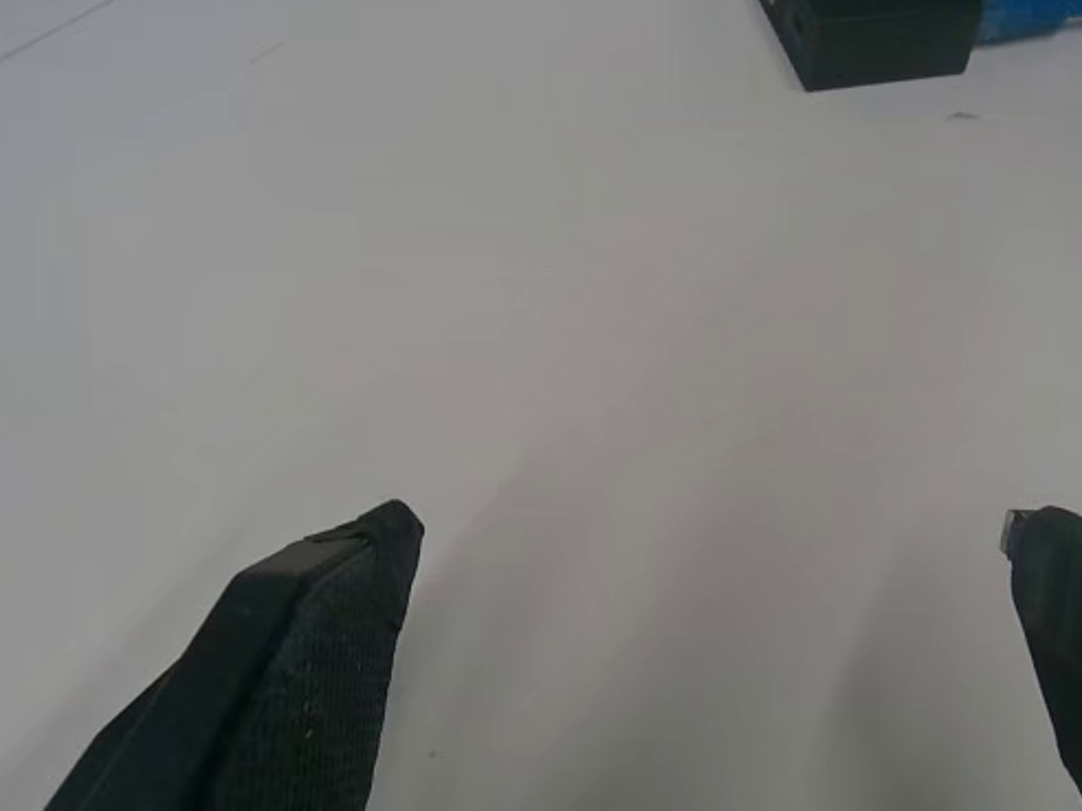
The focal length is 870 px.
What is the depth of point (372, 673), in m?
0.087
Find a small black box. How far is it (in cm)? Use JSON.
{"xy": [865, 7], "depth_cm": 20.4}
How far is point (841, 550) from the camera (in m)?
0.139
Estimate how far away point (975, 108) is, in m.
0.206
